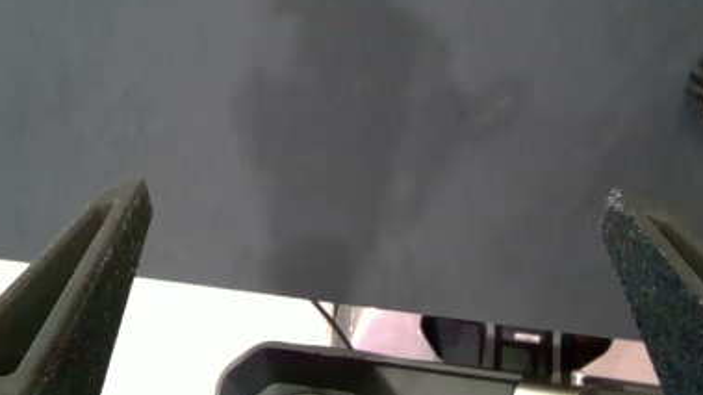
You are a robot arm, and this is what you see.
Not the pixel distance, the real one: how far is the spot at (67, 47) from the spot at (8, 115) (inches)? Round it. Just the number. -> 2
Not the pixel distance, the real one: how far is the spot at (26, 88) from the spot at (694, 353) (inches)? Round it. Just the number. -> 14
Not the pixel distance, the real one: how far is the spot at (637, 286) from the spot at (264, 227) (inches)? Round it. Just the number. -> 11
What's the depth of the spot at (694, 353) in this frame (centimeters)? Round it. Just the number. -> 9
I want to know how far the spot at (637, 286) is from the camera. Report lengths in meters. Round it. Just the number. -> 0.11
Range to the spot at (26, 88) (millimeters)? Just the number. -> 344
